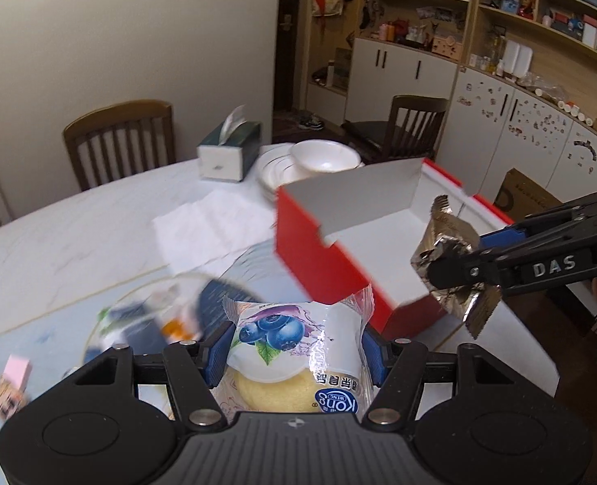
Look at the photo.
Depth ordering question: the tissue box near <229, 153> in front of the open red box near <299, 247> relative to the camera? Yes or no?
No
Estimate the depth separation of the point at <163, 121> relative to the point at <215, 235>. (Unit: cm)
55.1
What's the depth to the pale marble counter near <66, 243>, in cm?
40.5
